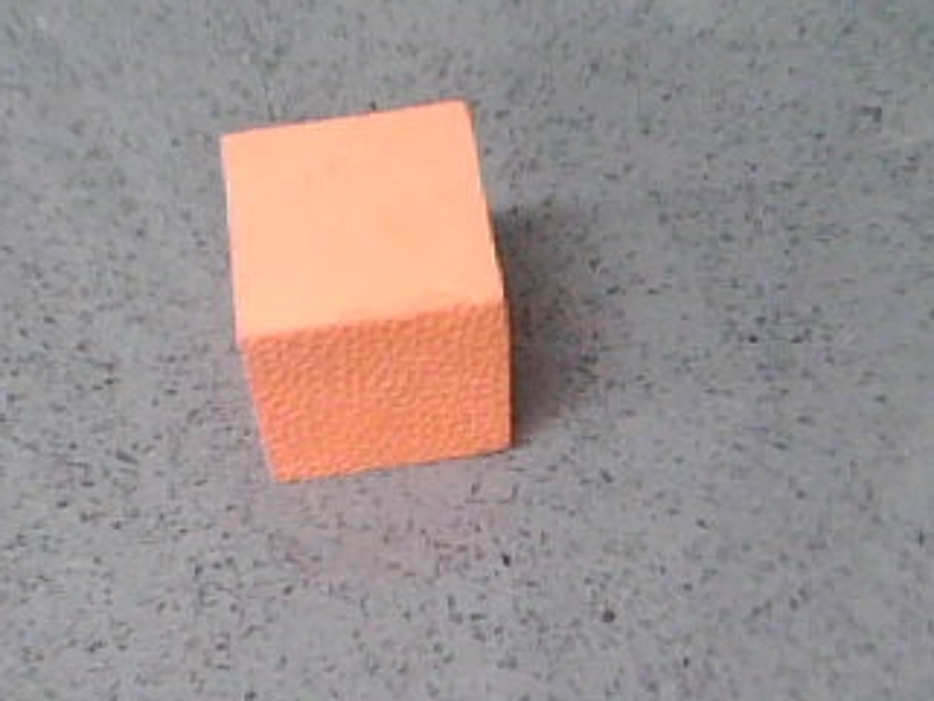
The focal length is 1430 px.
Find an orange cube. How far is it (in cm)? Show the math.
Location: (362, 237)
Endpoints: (342, 119), (391, 465)
Span in the image = √((391 − 342)² + (465 − 119)²) = 349 px
Actual span ≈ 8.3 cm
Depth = focal length × actual span / span in the image = 1430 × 8.3 / 349 = 34.0 cm
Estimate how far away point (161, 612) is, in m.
0.338
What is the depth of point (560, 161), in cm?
40.3
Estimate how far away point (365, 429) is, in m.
0.338
